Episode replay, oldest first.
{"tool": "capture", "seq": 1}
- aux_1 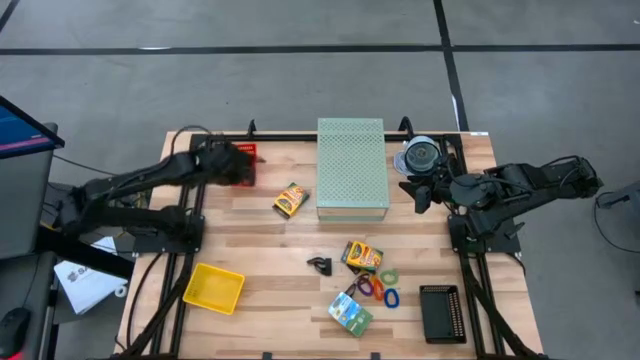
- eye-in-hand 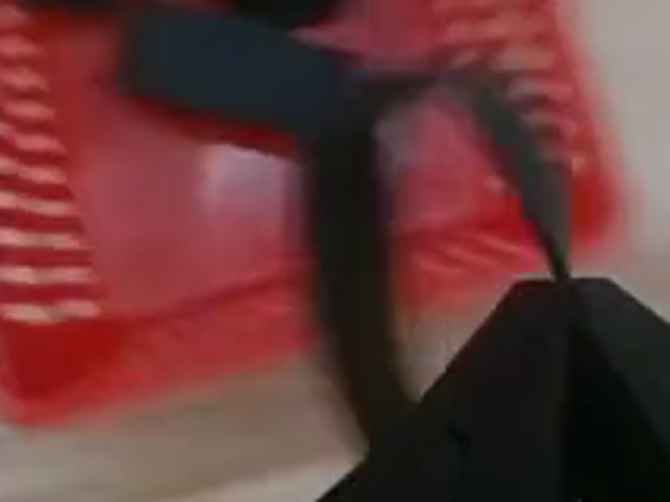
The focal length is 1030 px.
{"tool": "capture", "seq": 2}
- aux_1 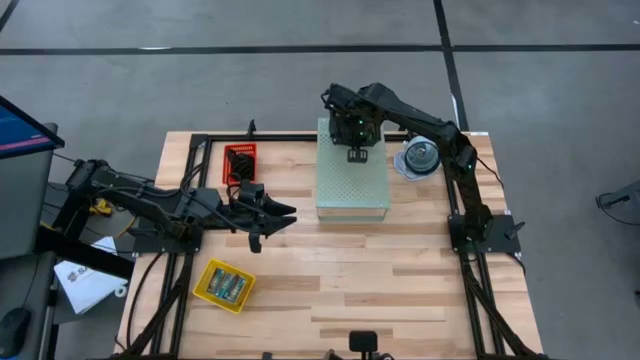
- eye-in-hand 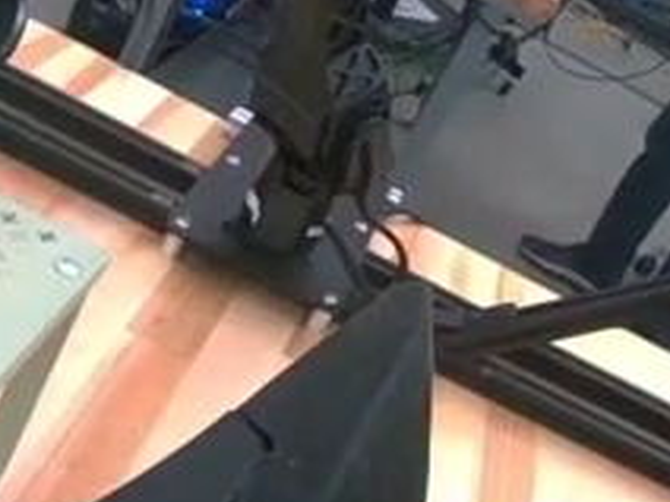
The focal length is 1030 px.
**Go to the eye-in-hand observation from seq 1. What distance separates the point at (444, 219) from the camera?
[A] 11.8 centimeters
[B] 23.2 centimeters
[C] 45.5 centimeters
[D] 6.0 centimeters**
B

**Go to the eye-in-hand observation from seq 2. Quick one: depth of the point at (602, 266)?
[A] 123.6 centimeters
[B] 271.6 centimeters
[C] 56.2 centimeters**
B

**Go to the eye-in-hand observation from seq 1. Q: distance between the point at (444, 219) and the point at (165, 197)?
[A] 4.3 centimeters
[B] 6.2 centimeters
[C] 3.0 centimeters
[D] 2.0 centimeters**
B

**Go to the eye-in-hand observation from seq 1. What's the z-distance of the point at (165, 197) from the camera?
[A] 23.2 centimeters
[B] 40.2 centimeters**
A

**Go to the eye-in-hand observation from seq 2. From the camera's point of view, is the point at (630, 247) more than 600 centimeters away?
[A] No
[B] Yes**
A

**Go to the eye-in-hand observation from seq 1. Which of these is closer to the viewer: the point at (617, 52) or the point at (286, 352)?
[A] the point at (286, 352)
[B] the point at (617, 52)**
A

